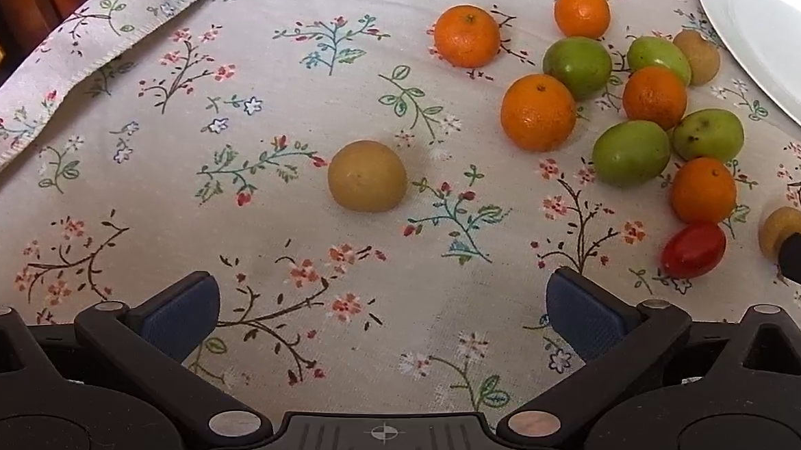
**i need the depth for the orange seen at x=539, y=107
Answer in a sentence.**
The orange seen at x=539, y=107 sits about 0.206 meters away.

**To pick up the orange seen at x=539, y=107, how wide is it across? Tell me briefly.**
About 0.033 meters across.

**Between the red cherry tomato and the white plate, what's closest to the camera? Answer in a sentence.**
The closer one is the red cherry tomato.

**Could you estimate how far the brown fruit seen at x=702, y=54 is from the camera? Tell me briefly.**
Roughly 0.234 meters.

